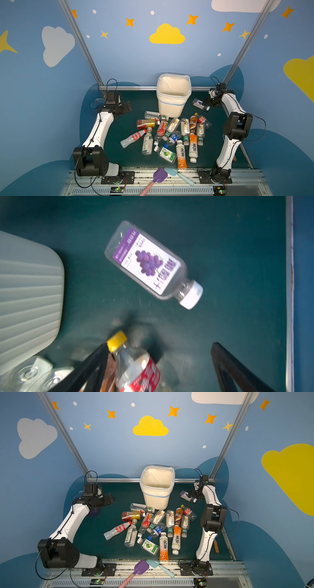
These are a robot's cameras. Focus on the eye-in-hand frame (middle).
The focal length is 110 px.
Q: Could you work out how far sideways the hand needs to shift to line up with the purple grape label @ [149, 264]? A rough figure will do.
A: left 1 centimeter
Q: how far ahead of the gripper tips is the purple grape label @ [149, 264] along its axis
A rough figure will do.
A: 10 centimeters
